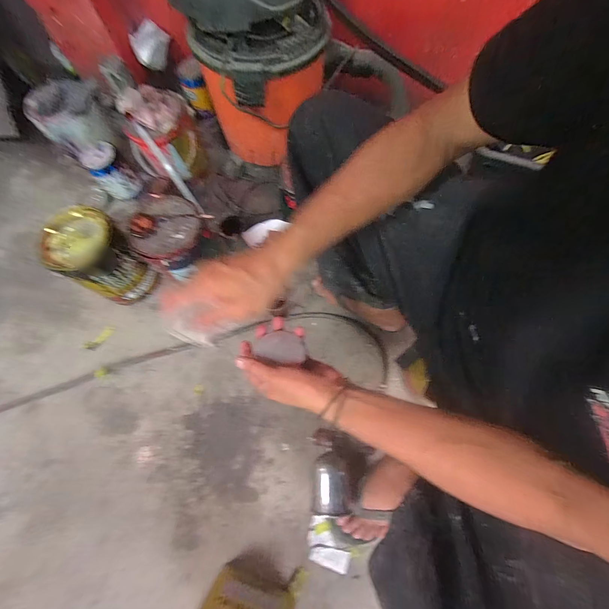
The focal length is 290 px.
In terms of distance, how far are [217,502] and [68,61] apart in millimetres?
1501

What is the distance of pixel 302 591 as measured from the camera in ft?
1.86

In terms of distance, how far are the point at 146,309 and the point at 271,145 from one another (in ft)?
1.88

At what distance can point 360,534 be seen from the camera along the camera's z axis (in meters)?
0.58

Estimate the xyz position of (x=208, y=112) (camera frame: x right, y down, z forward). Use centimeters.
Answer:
(-33.9, -67.8, 101.4)

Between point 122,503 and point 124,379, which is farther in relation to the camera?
point 124,379

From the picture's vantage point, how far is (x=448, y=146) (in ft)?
0.97

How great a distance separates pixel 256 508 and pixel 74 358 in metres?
0.61

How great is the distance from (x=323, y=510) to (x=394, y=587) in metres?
0.16

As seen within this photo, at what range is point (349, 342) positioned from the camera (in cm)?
74.0

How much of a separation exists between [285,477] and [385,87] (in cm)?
100.7

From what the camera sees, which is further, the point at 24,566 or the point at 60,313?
the point at 60,313

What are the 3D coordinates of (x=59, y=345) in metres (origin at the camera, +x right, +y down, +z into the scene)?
(-0.659, 0.112, 0.774)

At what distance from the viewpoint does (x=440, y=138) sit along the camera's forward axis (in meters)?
0.30

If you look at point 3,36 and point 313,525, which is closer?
point 313,525

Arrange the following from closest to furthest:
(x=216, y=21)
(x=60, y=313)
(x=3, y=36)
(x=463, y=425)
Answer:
(x=463, y=425), (x=216, y=21), (x=60, y=313), (x=3, y=36)

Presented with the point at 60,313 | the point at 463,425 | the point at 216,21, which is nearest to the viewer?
the point at 463,425

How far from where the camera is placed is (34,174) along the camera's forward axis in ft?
3.29

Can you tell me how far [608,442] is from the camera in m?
0.22

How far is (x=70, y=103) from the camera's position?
789mm

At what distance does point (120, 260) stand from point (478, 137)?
72.0 centimetres

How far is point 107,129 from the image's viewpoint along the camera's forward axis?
0.83m

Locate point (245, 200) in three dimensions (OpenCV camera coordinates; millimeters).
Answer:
(-185, -328, 903)
